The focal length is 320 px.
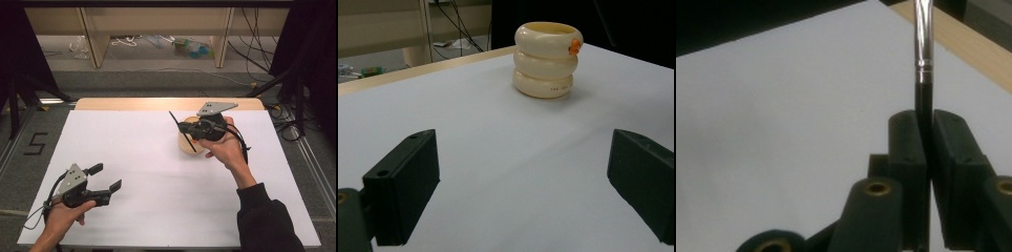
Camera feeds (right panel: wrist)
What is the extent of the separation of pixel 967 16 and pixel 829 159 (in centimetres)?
182.1

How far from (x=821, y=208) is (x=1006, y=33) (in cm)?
177.6

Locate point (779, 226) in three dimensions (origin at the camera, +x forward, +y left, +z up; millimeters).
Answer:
(287, 53, -85)

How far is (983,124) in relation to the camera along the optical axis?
336 millimetres

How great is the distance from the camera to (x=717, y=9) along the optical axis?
807mm

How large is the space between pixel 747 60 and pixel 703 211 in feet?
0.729

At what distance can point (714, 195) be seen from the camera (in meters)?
0.316

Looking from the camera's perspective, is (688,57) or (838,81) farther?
(688,57)

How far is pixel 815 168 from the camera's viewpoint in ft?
1.059

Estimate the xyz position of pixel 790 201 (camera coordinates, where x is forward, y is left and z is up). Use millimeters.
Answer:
(302, 47, -67)

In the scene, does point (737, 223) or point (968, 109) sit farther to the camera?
point (968, 109)

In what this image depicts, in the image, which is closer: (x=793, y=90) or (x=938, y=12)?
(x=793, y=90)

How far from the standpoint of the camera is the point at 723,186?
32.1 centimetres

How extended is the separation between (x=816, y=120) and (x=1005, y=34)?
66.29 inches

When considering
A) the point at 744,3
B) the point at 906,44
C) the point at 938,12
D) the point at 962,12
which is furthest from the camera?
the point at 962,12

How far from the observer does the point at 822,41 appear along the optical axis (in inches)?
18.63

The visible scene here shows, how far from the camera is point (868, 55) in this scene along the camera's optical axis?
44.1 cm

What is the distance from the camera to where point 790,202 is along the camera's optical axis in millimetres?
301

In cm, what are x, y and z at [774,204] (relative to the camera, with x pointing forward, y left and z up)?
(30.2, 6.1, -7.0)

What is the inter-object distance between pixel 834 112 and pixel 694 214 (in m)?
0.165

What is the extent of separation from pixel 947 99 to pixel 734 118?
246 mm

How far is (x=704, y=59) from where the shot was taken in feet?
1.533

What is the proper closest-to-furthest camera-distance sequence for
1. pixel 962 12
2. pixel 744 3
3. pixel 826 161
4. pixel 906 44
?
pixel 826 161, pixel 906 44, pixel 744 3, pixel 962 12
